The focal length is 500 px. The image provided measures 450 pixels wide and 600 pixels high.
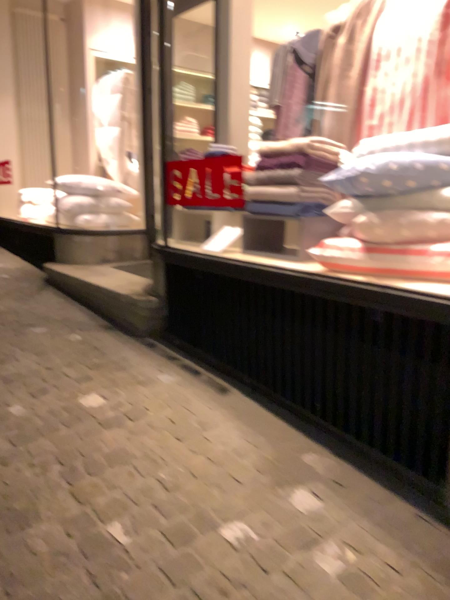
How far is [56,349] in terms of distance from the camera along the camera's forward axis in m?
2.88

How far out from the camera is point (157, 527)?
5.09 feet

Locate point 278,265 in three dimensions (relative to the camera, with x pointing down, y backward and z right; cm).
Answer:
(-14, -238, 26)

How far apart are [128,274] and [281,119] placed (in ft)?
5.13

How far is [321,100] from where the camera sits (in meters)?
2.73

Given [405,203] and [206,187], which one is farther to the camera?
[206,187]

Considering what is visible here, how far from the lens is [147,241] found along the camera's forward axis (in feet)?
12.5

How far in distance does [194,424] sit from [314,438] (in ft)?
1.64

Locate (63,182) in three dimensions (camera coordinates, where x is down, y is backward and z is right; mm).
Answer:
(-984, -4469, -1431)

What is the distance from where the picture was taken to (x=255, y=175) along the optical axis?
8.13 ft

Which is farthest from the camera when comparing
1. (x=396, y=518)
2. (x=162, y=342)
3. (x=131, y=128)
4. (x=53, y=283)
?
(x=131, y=128)

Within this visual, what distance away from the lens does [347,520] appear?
1.63 metres

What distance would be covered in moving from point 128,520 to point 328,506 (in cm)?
66

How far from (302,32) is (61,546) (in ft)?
9.03

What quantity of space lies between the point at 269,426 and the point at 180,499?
0.59 m

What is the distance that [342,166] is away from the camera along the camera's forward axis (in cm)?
222

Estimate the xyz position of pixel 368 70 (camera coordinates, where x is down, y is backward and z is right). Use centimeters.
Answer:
(-113, -255, 73)

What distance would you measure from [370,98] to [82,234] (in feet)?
8.67

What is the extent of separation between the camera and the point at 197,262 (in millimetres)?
2766

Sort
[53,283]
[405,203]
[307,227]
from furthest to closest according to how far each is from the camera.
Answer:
[53,283] → [307,227] → [405,203]

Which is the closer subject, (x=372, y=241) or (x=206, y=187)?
(x=372, y=241)

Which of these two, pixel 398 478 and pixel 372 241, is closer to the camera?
pixel 398 478

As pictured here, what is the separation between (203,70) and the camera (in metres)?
4.13
